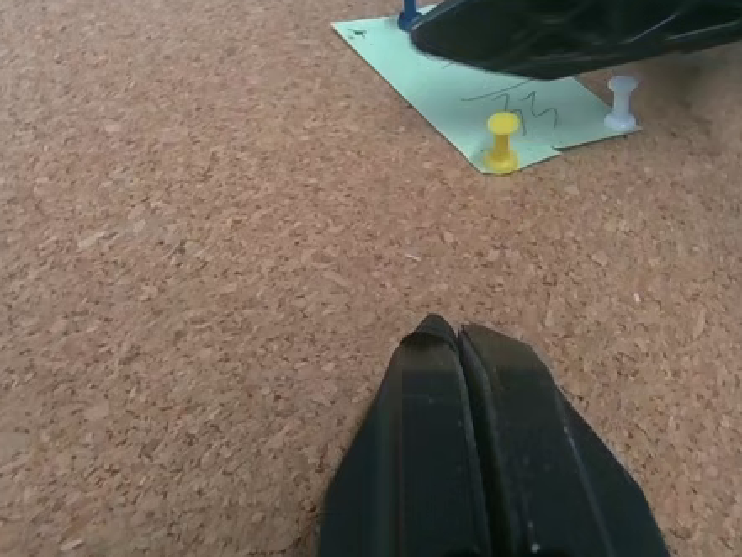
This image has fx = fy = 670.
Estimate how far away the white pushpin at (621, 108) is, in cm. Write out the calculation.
Physical size ≈ 1.4 cm
Opposite edges: (621, 74), (621, 132)
Size in the image = 132 − 74 = 58 px
Depth = focal length × physical size ÷ size in the image = 670 × 1.4 ÷ 58 = 16.2 cm
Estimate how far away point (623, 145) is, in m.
0.161
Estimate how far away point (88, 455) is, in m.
0.092
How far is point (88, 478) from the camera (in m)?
0.090
